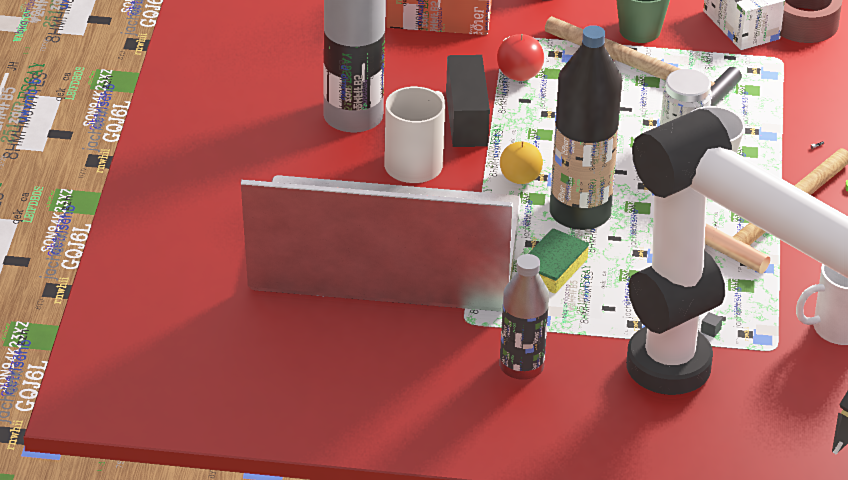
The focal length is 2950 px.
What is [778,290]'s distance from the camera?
406.3 cm

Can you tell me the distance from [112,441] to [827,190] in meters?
1.120

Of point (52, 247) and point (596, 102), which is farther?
point (52, 247)

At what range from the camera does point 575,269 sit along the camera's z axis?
4.075m

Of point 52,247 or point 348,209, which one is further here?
point 52,247

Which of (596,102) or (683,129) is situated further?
(596,102)

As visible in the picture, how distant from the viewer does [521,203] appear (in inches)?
165.13

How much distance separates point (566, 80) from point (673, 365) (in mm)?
425

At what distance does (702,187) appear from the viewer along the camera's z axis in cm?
369.3

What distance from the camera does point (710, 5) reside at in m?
4.540

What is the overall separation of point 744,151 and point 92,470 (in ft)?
4.600

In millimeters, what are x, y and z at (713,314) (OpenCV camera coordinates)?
(391, 101, 3990)

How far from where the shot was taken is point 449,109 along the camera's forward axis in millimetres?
4333

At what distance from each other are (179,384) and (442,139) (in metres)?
0.580

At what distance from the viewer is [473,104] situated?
426.1 cm

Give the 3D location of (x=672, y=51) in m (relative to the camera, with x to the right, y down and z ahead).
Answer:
(0.377, -0.286, 4.483)

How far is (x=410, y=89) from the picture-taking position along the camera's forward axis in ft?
13.837
